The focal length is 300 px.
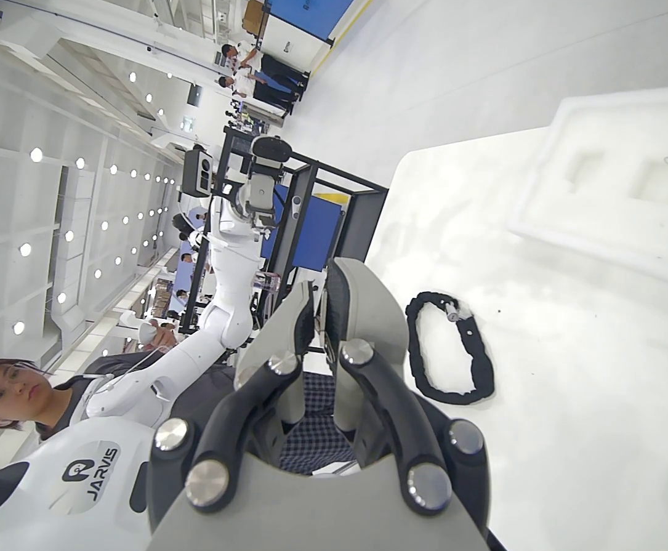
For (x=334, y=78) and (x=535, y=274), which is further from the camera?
(x=334, y=78)

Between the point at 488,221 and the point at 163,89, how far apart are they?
840.6cm

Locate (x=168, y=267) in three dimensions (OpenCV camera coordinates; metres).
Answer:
(-3.893, -0.159, 6.790)

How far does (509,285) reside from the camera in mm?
472

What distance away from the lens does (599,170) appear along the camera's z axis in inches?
14.06

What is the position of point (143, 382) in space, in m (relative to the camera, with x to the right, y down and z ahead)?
(-0.405, 0.228, 0.600)

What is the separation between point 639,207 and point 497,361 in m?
0.277

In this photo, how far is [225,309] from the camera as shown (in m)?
0.756

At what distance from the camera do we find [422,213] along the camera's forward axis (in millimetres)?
730

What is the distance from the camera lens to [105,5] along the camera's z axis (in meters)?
3.840

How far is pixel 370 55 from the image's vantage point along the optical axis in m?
3.419

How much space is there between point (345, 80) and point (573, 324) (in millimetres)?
4606

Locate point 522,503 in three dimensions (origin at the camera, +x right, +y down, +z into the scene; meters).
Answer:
(0.258, 0.312, 0.372)

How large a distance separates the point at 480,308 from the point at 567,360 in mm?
159

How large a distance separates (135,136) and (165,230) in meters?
2.238

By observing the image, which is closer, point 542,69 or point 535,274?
point 535,274

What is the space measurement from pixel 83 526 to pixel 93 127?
24.975 feet

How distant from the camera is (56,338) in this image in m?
5.264

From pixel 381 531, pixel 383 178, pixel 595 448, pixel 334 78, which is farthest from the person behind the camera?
pixel 334 78

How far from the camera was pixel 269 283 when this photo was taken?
1.490 meters

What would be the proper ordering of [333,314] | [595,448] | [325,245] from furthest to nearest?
[325,245]
[595,448]
[333,314]

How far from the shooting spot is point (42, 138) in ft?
14.686

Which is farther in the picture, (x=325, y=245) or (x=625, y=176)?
(x=325, y=245)
